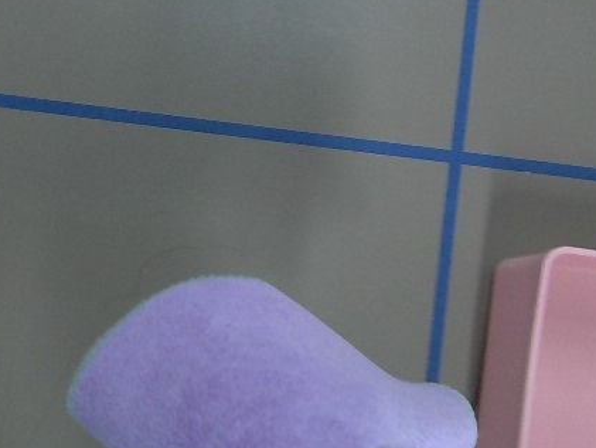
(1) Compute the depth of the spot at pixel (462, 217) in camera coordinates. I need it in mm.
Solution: 511 mm
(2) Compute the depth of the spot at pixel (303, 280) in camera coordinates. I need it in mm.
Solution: 499 mm
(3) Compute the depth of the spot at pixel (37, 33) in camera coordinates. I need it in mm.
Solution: 488 mm
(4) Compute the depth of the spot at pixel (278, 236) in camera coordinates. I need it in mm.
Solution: 499 mm
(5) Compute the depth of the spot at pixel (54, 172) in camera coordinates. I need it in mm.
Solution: 487 mm
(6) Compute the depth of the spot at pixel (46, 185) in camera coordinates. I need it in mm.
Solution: 486 mm
